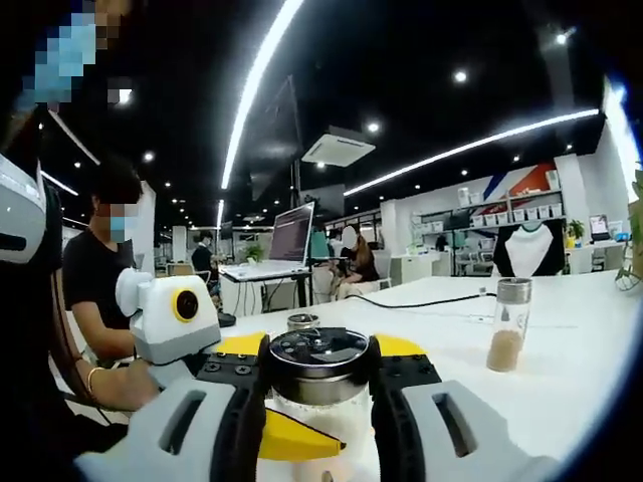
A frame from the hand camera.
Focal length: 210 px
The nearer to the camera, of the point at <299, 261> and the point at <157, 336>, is the point at <157, 336>.
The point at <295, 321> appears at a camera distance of 27 cm.
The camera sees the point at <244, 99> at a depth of 180 cm.
